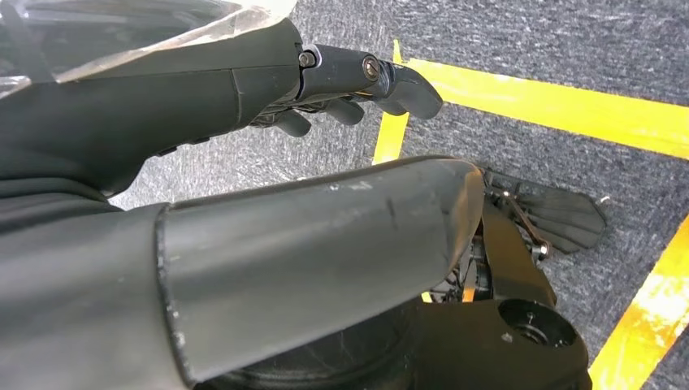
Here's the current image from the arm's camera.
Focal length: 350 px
I'd like the distance from the camera to the surface at <404, 59>. Measure in centimetres.
Answer: 67.9
